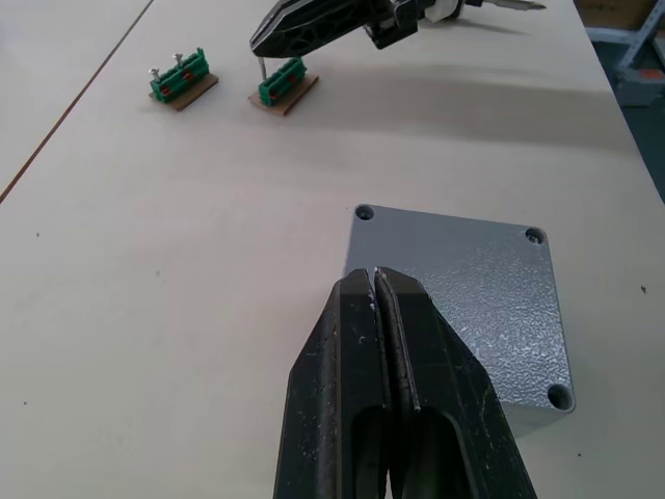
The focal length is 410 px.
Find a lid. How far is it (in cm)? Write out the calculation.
Pixel: (468, 276)
Edges: (400, 209), (571, 375)
Size in pixels = √((571 − 400)² + (375 − 209)²) = 238 px
Real size ≈ 7.9 cm
Depth = focal length × real size / size in pixels = 410 × 7.9 / 238 = 13.6 cm
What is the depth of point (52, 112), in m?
0.286
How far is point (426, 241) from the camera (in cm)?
15.1
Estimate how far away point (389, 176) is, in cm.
25.0
